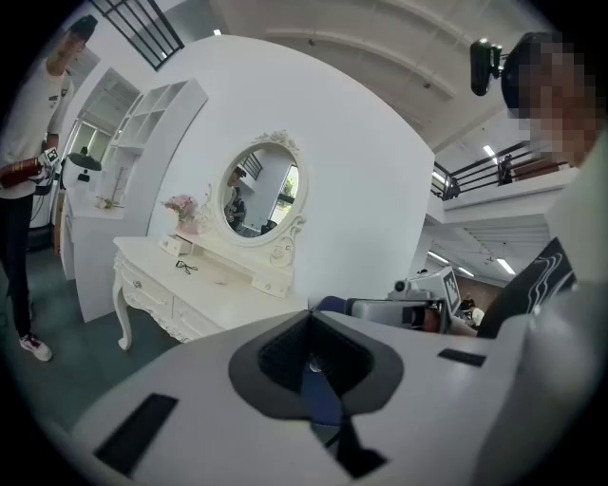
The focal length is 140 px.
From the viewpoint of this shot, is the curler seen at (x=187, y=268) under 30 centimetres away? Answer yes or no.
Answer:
no
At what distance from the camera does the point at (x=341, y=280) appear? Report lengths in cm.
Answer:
78.7 centimetres
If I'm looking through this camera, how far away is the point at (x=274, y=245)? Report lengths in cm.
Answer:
76.3 centimetres
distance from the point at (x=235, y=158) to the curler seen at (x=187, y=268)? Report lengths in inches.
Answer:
26.1 inches
